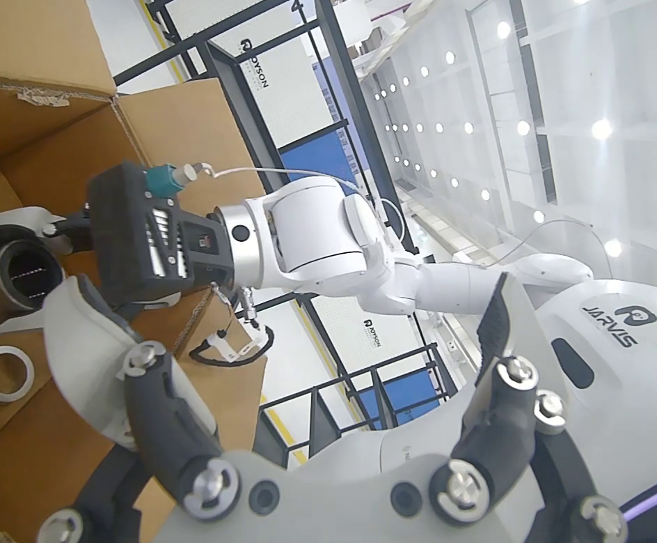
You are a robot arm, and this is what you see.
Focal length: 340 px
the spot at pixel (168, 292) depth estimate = 17.6 centimeters.
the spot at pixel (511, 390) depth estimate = 7.3 centimeters.
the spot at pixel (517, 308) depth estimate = 10.3 centimeters.
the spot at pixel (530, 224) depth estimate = 531.8 centimeters.
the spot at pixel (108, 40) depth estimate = 182.1 centimeters.
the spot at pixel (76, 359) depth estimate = 7.6 centimeters.
